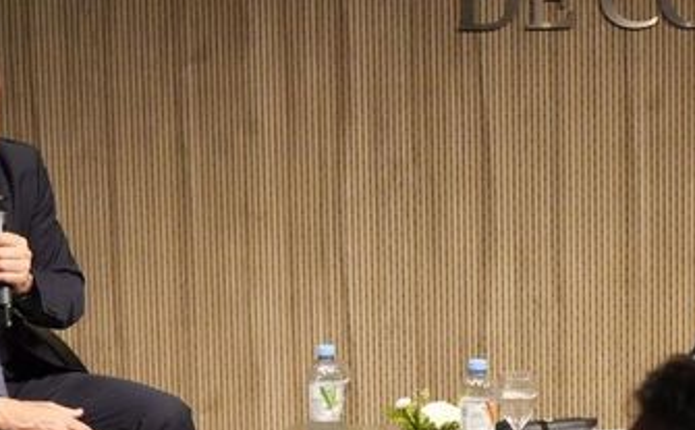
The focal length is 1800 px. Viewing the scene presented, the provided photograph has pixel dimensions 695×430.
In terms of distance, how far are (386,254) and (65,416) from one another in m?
1.46

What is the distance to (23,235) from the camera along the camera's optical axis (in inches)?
159

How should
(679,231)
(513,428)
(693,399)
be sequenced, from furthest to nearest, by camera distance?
(679,231), (513,428), (693,399)

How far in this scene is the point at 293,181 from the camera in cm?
498

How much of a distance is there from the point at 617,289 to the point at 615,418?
39 cm

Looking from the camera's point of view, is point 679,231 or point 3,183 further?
point 679,231

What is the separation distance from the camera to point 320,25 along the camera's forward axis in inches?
193

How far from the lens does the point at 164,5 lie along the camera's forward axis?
490 centimetres

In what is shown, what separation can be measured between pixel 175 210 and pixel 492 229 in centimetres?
88

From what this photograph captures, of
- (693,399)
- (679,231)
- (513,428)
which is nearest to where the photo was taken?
(693,399)

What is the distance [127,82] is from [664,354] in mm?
1664

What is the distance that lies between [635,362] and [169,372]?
51.7 inches

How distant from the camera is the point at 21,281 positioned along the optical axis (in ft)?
12.5

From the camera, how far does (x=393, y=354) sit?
16.6ft

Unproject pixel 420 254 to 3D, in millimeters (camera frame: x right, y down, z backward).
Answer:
(202, 110, -5000)

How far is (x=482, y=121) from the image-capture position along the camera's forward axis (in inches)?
193

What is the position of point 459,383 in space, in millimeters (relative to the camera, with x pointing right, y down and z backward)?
(317, 475, -5068)

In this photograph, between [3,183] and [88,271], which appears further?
[88,271]

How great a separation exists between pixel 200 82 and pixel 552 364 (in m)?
1.25

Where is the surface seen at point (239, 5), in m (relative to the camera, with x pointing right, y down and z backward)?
(-0.29, -0.57, -4.89)

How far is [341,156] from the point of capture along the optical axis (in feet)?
16.3

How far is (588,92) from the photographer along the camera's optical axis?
4.86 m

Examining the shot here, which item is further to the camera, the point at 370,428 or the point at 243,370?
the point at 243,370
